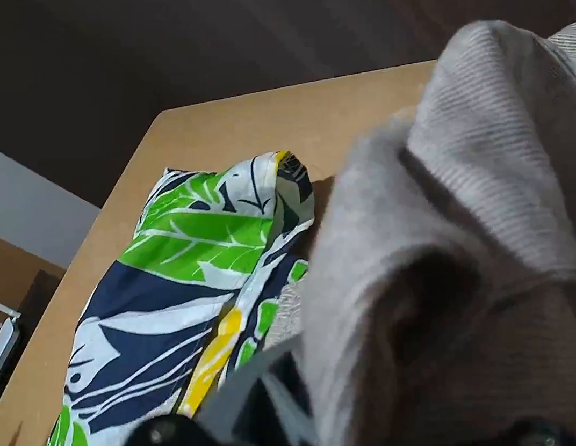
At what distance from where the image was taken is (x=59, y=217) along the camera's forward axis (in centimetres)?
154.7

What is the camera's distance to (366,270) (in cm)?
8.4

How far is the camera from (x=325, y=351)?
8.3 cm

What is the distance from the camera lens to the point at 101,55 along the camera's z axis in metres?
2.262

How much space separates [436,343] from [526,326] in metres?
0.018

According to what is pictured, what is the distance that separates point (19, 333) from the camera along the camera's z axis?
4.242 ft

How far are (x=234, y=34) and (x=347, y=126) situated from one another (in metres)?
1.259

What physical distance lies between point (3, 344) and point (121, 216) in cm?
84.6

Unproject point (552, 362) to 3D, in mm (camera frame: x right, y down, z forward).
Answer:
(47, 25, 88)

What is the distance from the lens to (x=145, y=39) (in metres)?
1.866

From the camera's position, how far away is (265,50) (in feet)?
5.034

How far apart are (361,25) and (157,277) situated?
0.987m

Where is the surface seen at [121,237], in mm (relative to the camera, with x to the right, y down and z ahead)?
(-195, 18, 622)

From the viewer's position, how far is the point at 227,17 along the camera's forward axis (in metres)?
1.469

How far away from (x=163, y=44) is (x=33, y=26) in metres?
0.674

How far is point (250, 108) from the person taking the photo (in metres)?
0.535

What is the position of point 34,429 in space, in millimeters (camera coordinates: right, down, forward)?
(-266, 216, 549)

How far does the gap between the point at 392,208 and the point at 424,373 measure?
2.9 centimetres
